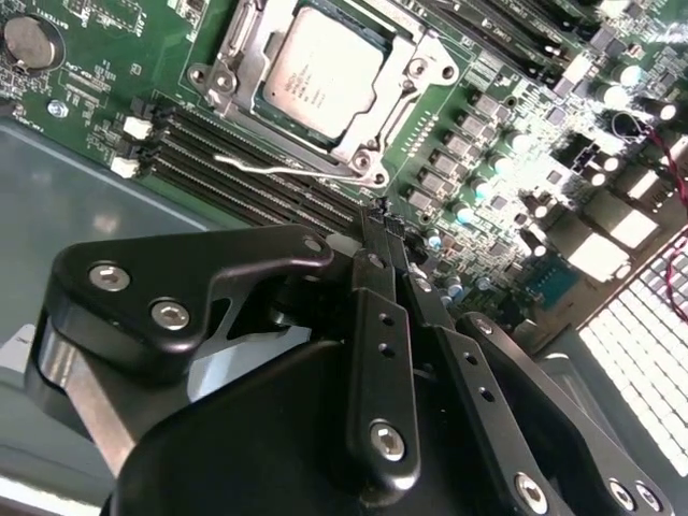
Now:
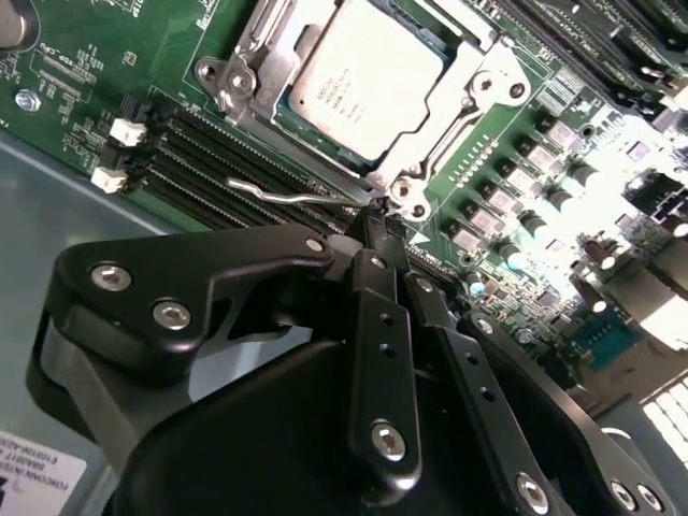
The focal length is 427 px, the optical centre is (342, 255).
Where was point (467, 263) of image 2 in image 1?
[425, 222]
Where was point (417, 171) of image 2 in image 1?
[374, 145]
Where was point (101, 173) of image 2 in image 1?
[119, 162]
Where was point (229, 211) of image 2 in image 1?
[223, 189]
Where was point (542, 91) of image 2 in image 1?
[469, 72]
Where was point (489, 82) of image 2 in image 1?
[422, 67]
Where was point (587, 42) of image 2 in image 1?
[500, 29]
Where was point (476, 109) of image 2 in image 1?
[415, 89]
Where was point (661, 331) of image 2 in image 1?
[587, 265]
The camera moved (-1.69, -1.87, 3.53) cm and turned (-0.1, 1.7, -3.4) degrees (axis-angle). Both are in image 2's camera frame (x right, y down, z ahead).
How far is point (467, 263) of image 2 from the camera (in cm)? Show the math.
Match in image 1: (425, 222)
Lens distortion: small
Corrected for the turn = (425, 222) rotated by (0.1, -1.7, 3.4) degrees = (414, 226)
Parallax in x = 414 - 467 = -53 px
Pixels from centre = 414 - 342 = 72 px
Depth = (focal length · move right - pixels from centre · move ahead) / parallax = (427 · (-1.69) - 72 · 3.53) / (-53) = (-721.63 - 254.16) / (-53) = -975.79 / (-53) = 18.4 cm
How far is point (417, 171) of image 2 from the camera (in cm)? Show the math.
Match in image 1: (374, 145)
Lens distortion: small
Corrected for the turn = (374, 145) rotated by (0.1, -1.7, 3.4) degrees = (368, 146)
Parallax in x = 368 - 417 = -49 px
Pixels from centre = 368 - 342 = 26 px
Depth = (focal length · move right - pixels from centre · move ahead) / parallax = (427 · (-1.69) - 26 · 3.53) / (-49) = (-721.63 - 91.78) / (-49) = -813.41 / (-49) = 16.6 cm
